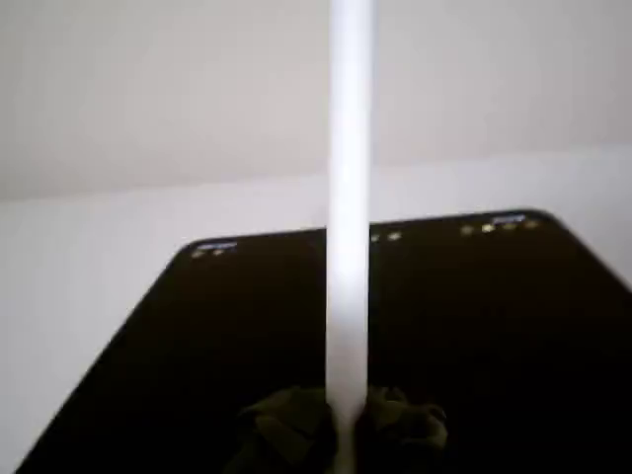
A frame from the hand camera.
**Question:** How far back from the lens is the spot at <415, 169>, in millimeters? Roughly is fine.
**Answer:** 317 mm, roughly.

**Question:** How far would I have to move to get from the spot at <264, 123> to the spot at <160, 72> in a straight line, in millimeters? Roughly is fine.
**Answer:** Roughly 96 mm in a straight line.

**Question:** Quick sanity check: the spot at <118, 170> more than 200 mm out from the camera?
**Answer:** yes

